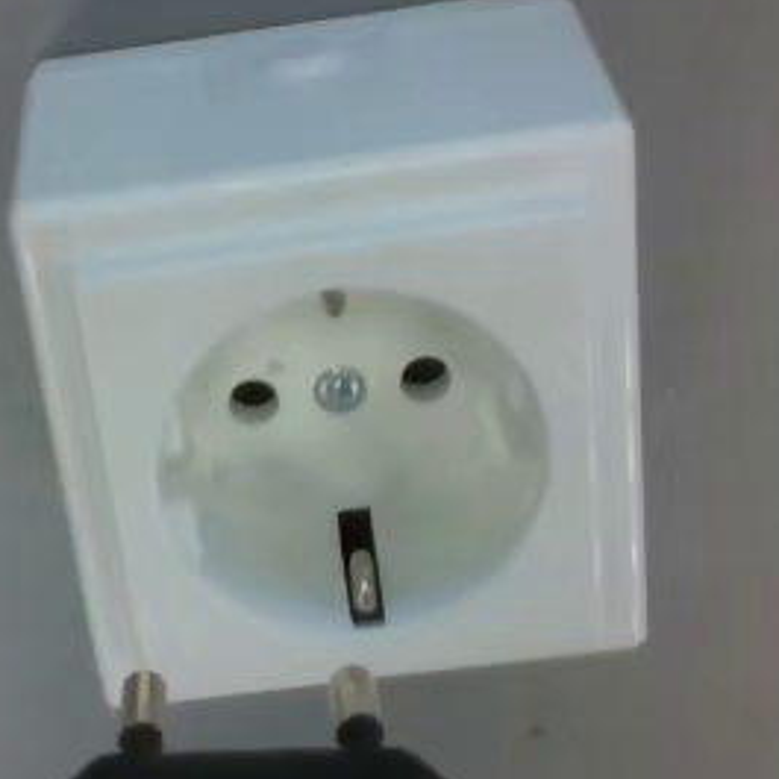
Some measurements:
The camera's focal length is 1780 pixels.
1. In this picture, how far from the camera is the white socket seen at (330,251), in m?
approximately 0.172m
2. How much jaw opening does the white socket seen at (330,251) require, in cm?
approximately 5.8cm
